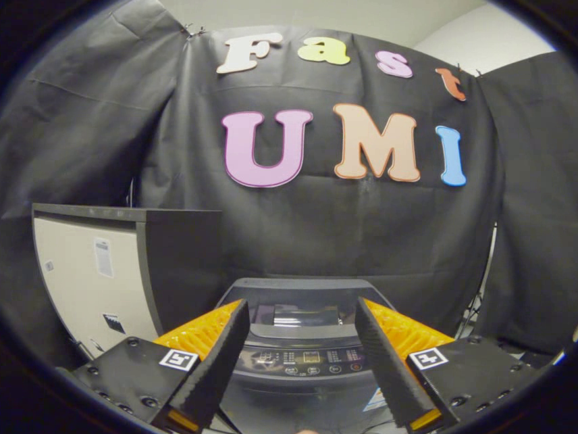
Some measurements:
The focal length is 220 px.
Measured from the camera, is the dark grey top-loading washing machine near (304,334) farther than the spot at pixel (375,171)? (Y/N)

N

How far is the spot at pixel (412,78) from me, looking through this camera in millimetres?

646 millimetres

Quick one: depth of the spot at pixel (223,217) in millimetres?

711 millimetres

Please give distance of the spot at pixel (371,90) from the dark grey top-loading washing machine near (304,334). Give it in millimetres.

895 millimetres

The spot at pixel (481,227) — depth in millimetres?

658 millimetres

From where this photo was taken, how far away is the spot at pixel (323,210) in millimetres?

695 millimetres

